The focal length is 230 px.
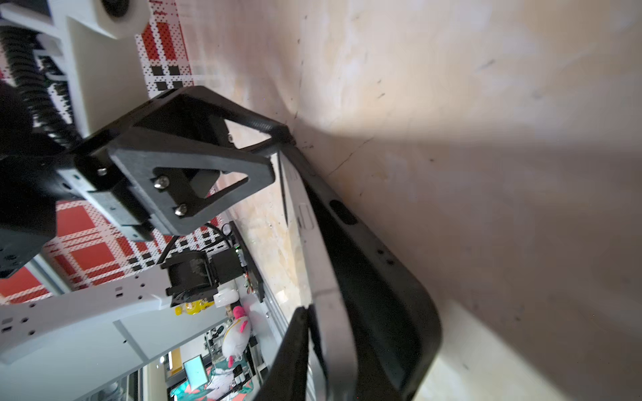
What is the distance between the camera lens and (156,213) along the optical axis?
0.471 feet

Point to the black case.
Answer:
(375,284)

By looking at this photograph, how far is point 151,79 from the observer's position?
1.753 ft

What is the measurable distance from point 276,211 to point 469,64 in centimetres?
21.8

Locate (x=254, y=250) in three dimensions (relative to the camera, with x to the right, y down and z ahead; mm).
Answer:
(-134, 98, 424)

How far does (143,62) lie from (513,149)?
2.328ft

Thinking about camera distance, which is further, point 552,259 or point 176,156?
point 176,156

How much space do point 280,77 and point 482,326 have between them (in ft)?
0.558

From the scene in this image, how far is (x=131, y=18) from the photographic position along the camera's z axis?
123 millimetres

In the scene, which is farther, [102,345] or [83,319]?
[102,345]

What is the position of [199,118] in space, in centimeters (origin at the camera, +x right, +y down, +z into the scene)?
(-9.6, -5.5, 17.0)

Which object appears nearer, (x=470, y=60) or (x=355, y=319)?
(x=470, y=60)

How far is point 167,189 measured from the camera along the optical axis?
0.445 feet

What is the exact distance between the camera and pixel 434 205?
0.274ft

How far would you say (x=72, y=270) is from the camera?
61.9cm

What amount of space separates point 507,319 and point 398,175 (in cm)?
5.9

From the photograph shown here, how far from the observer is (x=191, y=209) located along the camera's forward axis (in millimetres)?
150

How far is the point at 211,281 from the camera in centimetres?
43.2
